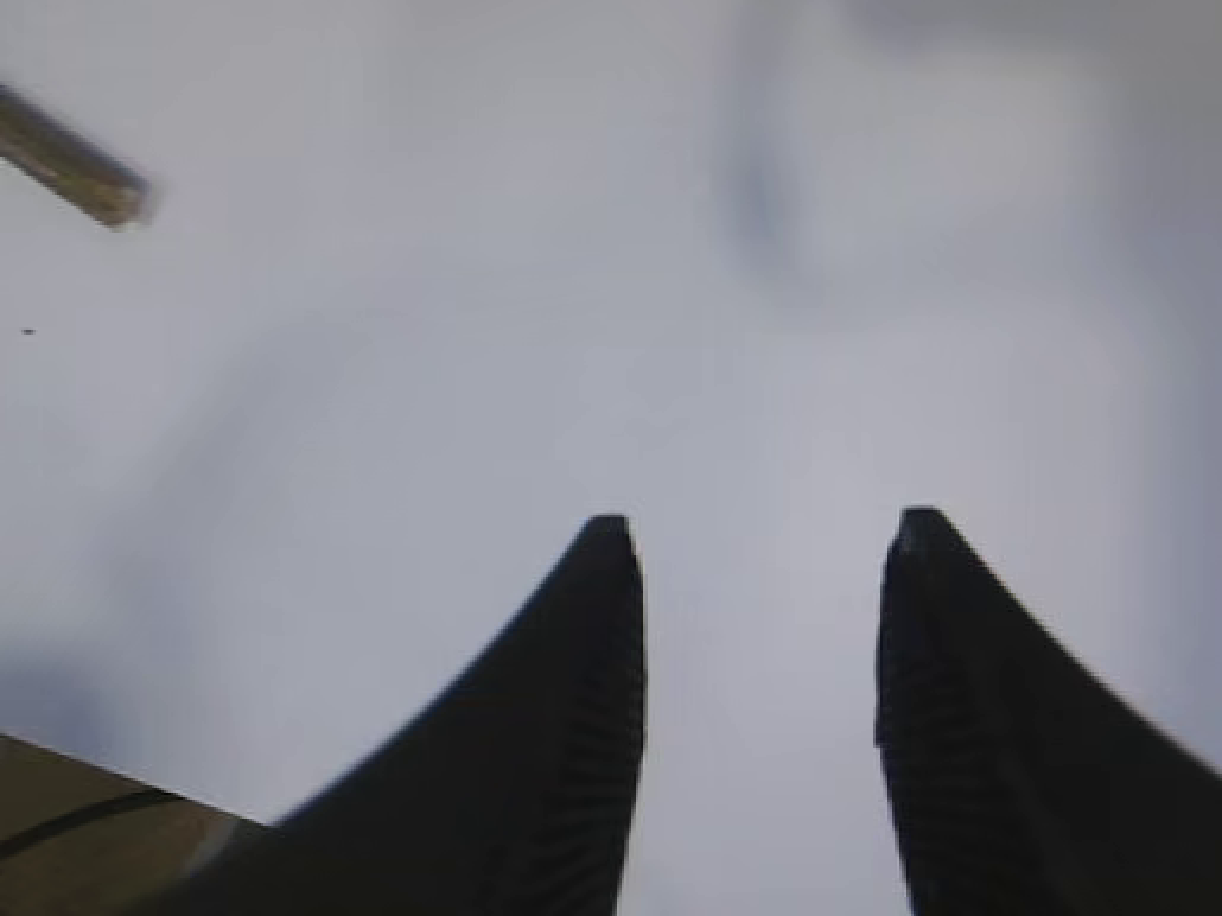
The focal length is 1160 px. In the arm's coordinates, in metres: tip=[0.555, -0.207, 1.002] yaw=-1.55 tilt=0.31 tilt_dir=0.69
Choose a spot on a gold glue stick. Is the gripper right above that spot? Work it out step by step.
Gold glue stick: pixel (72, 169)
Going straight down, the gripper lands at: (886, 257)
Gap right in the image ≈ -0.242 m
Gap up in the image ≈ 0.023 m
Image right, in the arm's axes = (cos(yaw), sin(yaw)) = (cos(-1.55), sin(-1.55)) = (0.021, -1.000)
Image up, in the arm's axes = (-sin(yaw), cos(yaw)) = (1.000, 0.021)
Move = gap right × image right + gap up × image up = -0.242 × (0.021, -1.000) + 0.023 × (1.000, 0.021) = (0.018, 0.242) m
New position = tip + move = (0.555, -0.207) + (0.018, 0.242) = (0.573, 0.035) m
Distance to move = √(0.018² + 0.242²) = 0.243 m
Lined up (within 0.02 m)? 0.243 ≥ 0.02, so no
